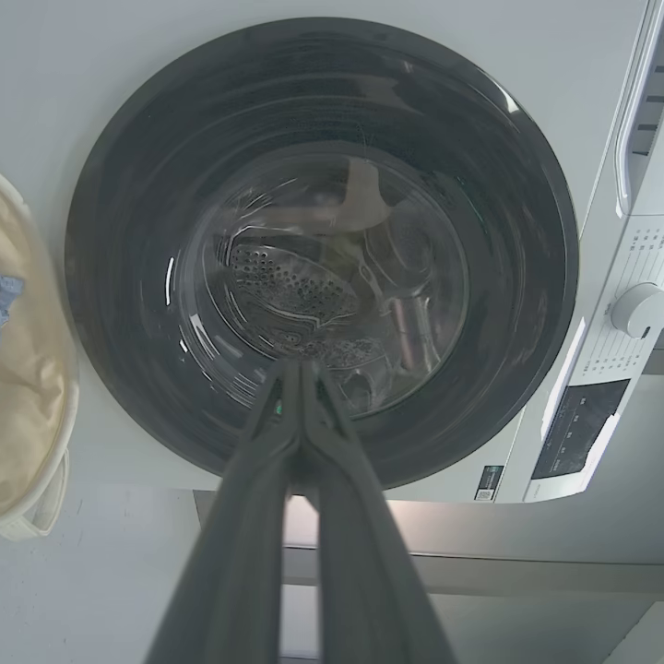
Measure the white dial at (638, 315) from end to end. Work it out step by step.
Physical span ≈ 5.2 cm
Edge pixels: (625, 332), (660, 288)
Span in the image = √((660 − 625)² + (332 − 288)²) = 56 px
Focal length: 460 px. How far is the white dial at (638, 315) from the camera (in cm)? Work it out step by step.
Distance = focal length × physical span / span in the image = 460 × 5.2 / 56 = 42.7 cm
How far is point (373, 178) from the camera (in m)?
0.427
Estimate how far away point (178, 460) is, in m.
0.623
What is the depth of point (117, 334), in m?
0.469
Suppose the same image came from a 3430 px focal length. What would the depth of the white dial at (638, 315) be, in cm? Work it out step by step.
Distance = focal length × physical span / span in the image = 3430 × 5.2 / 56 = 318.5 cm
